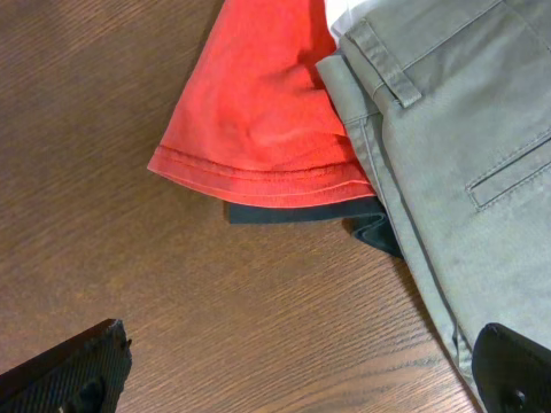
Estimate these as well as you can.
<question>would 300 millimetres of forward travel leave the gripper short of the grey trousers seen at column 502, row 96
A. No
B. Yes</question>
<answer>A. No</answer>
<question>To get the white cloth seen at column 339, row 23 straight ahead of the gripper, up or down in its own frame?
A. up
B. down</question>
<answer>A. up</answer>
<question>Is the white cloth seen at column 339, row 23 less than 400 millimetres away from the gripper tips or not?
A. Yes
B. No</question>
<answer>A. Yes</answer>
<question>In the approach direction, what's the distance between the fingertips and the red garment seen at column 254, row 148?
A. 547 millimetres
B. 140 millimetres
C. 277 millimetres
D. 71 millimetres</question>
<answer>B. 140 millimetres</answer>
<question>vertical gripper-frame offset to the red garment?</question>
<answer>11 millimetres up</answer>
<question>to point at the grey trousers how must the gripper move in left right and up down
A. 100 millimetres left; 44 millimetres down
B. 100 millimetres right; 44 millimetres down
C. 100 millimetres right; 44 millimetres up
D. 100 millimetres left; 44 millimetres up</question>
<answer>C. 100 millimetres right; 44 millimetres up</answer>
